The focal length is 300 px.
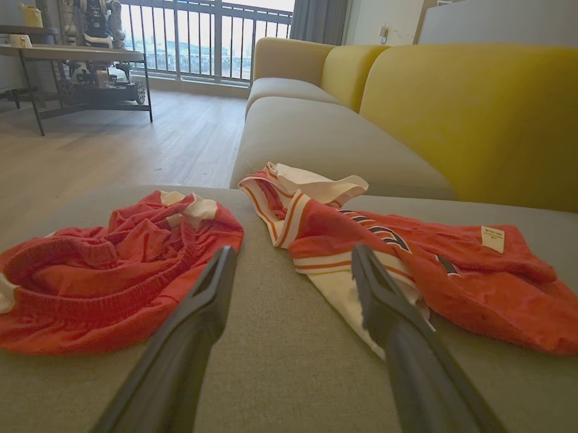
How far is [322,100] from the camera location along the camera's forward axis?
1.723 metres

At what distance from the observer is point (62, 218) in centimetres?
36.7

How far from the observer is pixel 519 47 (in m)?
0.695

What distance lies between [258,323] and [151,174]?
135.9 cm

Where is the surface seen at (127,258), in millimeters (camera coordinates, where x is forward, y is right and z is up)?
(260, -143, -37)

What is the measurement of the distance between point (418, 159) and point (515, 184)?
0.251m

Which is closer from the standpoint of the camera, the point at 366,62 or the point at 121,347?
the point at 121,347

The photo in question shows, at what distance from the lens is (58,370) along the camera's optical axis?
0.191m

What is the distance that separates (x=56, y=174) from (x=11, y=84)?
1.457 metres

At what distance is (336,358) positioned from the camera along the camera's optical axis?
0.718ft

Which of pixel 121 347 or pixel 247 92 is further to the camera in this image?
pixel 247 92

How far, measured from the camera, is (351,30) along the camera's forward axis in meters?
2.980

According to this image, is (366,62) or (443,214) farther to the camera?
(366,62)

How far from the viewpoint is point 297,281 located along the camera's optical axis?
0.284m

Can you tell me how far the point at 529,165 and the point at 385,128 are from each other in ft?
2.247

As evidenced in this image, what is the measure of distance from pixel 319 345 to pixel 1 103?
10.501 ft

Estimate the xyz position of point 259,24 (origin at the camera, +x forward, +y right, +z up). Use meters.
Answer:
(3.483, -0.346, 2.241)

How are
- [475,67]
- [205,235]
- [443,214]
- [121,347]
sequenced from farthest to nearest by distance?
[475,67] → [443,214] → [205,235] → [121,347]

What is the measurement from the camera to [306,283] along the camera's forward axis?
283 millimetres

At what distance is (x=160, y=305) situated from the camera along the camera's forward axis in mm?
219

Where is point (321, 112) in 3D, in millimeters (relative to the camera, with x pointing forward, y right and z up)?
(1296, 143, 453)

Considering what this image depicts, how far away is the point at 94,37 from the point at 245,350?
2977 millimetres

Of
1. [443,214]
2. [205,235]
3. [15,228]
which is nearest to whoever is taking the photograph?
[205,235]
